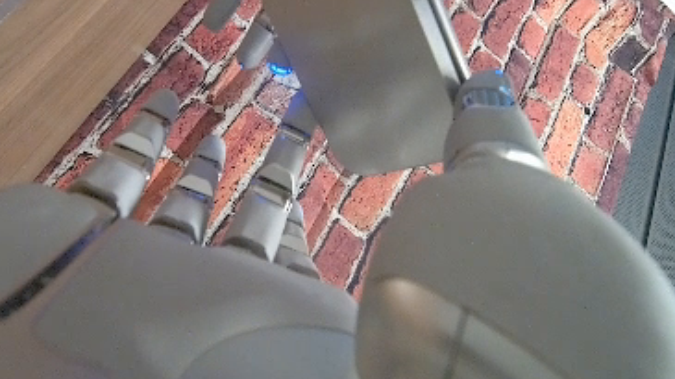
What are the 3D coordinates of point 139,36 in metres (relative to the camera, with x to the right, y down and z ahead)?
(-0.261, -0.186, 0.500)

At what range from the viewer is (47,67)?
1.168 ft

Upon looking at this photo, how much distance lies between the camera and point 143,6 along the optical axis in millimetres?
466

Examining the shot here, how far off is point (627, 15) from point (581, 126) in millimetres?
287

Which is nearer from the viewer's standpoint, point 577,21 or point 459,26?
point 459,26

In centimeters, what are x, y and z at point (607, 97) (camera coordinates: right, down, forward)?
(52.5, -17.3, 87.5)

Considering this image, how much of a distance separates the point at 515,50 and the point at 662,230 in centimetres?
104.3

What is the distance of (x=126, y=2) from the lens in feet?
1.385

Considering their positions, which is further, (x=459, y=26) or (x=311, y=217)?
(x=459, y=26)

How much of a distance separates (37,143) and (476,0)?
0.776 meters

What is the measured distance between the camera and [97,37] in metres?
0.406

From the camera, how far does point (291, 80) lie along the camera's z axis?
617mm

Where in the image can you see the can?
(365,48)

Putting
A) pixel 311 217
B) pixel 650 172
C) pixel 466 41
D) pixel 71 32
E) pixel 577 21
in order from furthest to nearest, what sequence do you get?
pixel 650 172 → pixel 577 21 → pixel 466 41 → pixel 311 217 → pixel 71 32

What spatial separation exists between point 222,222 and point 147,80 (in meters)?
0.215

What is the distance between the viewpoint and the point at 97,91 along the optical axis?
482 millimetres

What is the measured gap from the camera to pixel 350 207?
636 millimetres

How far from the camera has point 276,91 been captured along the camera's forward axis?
1.988 ft
